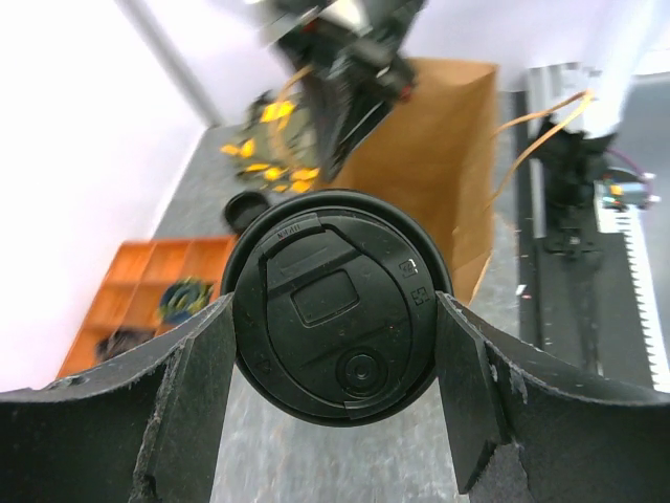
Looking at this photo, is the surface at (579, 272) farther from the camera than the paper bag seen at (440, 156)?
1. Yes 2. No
1.
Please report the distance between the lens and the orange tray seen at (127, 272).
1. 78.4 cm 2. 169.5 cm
1.
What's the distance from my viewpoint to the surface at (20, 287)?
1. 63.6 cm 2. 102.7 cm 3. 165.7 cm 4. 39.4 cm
1.
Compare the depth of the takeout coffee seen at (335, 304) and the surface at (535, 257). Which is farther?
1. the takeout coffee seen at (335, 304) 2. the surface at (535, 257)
2.
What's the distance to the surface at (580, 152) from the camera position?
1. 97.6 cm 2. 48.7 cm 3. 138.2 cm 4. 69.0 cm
2.
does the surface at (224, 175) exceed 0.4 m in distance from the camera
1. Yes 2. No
1.
